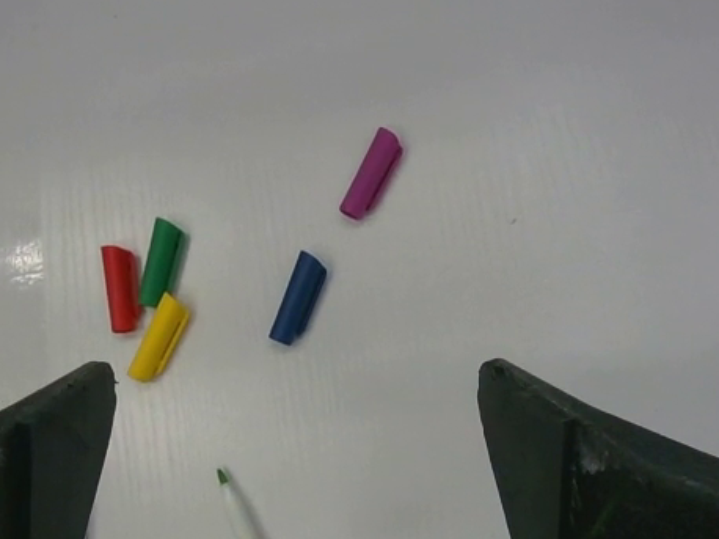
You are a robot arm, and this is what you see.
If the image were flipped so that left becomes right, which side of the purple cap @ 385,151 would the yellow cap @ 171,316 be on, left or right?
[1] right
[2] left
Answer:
[1] right
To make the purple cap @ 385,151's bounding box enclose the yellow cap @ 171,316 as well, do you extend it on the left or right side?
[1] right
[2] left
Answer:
[2] left
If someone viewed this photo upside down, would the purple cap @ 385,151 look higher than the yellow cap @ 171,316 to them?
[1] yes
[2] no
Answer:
[2] no
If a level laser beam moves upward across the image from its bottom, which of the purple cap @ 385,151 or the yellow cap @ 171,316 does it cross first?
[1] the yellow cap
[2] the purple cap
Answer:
[1] the yellow cap
